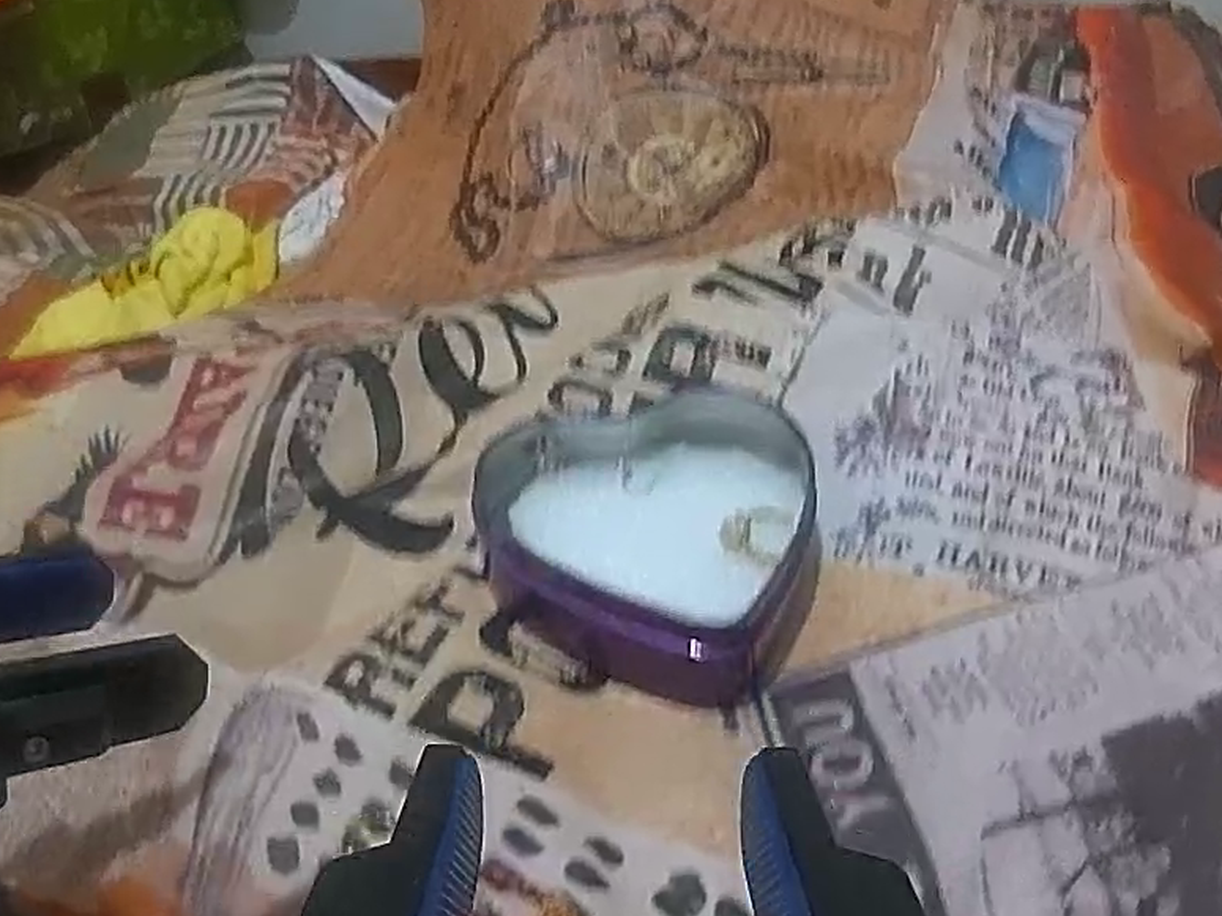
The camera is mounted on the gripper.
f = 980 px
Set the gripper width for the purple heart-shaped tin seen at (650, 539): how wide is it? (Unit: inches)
about 3.6in
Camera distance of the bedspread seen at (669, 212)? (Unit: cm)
about 57.3cm
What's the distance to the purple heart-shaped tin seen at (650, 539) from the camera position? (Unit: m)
about 0.274m
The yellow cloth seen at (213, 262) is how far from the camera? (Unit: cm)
about 64.6cm
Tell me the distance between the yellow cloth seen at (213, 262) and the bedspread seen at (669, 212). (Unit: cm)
about 32.9cm
